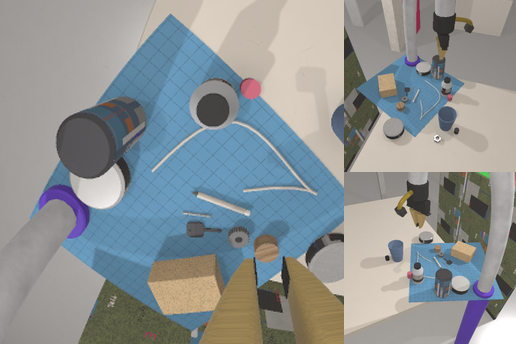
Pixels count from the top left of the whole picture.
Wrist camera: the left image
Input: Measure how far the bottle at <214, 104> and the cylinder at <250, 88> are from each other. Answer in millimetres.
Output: 84 millimetres
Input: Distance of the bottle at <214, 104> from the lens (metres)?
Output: 0.245 metres
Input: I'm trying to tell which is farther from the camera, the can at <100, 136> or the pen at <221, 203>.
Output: The pen
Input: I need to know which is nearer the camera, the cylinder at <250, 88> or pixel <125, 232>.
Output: The cylinder at <250, 88>
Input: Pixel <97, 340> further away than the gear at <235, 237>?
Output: Yes
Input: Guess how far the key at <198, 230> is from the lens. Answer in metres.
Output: 0.414 metres
